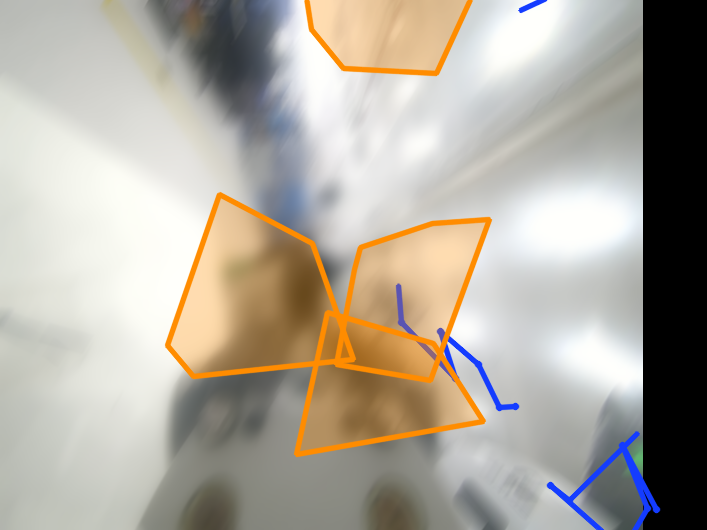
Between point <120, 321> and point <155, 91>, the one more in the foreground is point <120, 321>.
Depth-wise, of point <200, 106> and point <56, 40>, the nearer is point <56, 40>.
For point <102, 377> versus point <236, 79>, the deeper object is point <236, 79>.
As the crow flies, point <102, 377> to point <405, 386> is 40 cm.
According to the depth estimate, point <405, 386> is 7 cm from the camera.
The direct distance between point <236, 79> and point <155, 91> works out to 173 cm.
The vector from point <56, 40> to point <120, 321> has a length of 156 cm.
